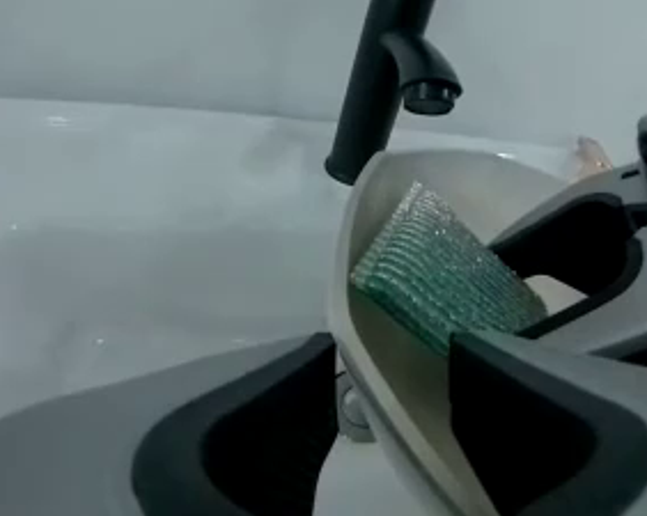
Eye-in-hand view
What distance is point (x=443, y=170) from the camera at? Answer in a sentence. From the viewpoint of this photo, point (x=443, y=170) is 0.222 meters away.
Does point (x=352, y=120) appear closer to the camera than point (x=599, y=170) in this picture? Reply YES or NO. YES
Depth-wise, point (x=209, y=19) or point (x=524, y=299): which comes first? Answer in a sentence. Of point (x=209, y=19) and point (x=524, y=299), the shallower in depth is point (x=524, y=299).
